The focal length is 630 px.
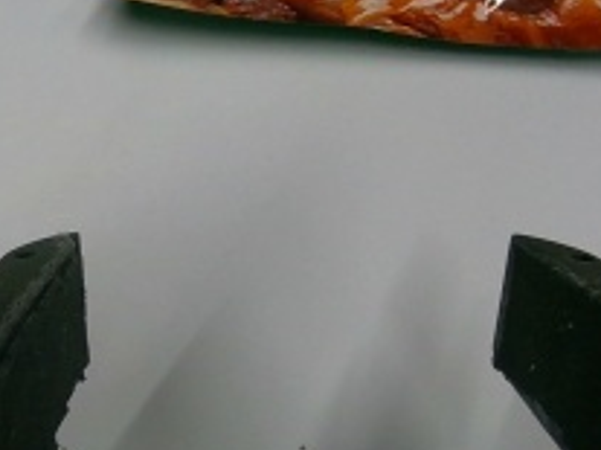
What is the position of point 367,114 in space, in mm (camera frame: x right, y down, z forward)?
(17, -30, 173)

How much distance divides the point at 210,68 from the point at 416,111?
5.8cm

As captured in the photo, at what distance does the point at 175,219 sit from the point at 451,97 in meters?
0.09

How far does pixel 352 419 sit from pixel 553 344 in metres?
0.05

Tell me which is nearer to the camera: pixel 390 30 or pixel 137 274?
pixel 137 274

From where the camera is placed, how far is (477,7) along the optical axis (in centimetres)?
19.0

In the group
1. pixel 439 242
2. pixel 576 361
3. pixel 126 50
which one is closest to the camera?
pixel 576 361

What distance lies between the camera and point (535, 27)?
18.9 centimetres

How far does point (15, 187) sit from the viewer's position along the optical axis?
148 mm

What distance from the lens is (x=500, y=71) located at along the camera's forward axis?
18.8 cm

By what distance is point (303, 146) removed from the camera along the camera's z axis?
0.541ft

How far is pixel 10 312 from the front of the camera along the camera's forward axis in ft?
0.23

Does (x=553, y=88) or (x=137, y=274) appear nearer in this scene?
(x=137, y=274)

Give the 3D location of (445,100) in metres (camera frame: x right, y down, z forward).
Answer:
(0.040, -0.034, 0.180)

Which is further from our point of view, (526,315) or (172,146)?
(172,146)

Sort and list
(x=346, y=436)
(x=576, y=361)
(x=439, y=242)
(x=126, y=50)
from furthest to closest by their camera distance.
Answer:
(x=126, y=50) > (x=439, y=242) > (x=346, y=436) > (x=576, y=361)

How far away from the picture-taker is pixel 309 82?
0.18m

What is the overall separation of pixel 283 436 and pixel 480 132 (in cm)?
9.8

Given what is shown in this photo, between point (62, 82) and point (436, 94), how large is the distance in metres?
0.10

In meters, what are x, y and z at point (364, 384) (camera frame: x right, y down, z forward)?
(0.013, 0.033, 0.131)

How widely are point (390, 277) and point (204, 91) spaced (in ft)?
0.24

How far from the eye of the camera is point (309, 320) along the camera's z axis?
0.14 metres

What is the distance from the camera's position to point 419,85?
0.18 meters
